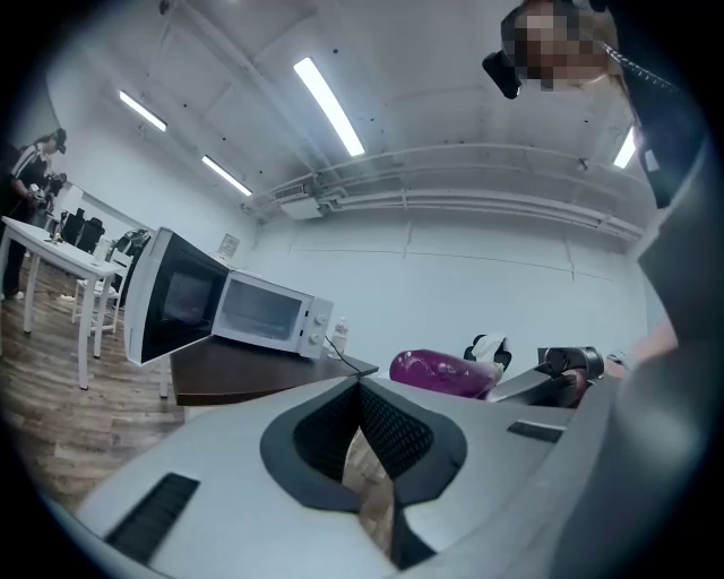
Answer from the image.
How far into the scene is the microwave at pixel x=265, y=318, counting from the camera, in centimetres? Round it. The distance between the lens and the microwave at pixel x=265, y=318 is 59 centimetres.
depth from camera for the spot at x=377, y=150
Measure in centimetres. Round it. The spot at x=377, y=150 appears at a camera distance of 228 centimetres.
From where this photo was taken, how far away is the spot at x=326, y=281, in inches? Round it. The z-distance from the camera to the spot at x=326, y=281 is 116 inches.
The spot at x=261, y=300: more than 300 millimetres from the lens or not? yes
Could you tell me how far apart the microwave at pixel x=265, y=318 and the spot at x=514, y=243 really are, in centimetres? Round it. The spot at x=514, y=243 lies at a distance from the microwave at pixel x=265, y=318 of about 290 centimetres.
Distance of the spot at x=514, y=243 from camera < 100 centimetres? no
